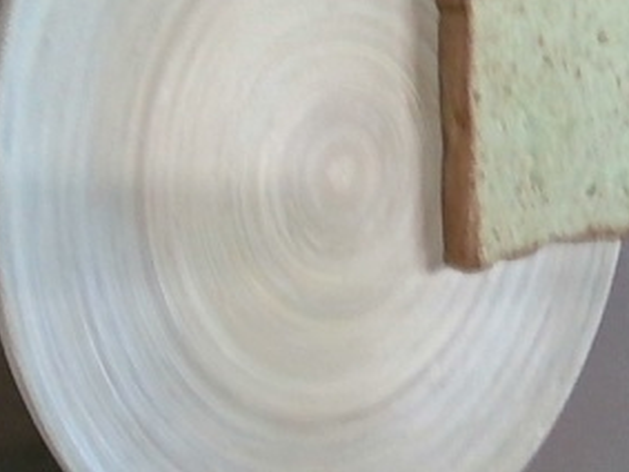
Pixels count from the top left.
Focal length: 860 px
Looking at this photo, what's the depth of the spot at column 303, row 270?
32.1 centimeters.
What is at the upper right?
A slice of bread
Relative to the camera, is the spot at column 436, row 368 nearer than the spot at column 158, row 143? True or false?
False.
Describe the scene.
A slice of bread with a brown crust lies on a pale round plate marked with concentric rings. The plate fills most of the view, and darker areas show around its edges.
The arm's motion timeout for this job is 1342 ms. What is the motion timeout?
1342 ms
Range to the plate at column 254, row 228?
30.3 centimeters.
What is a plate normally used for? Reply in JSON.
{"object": "plate", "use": "holding and serving food"}
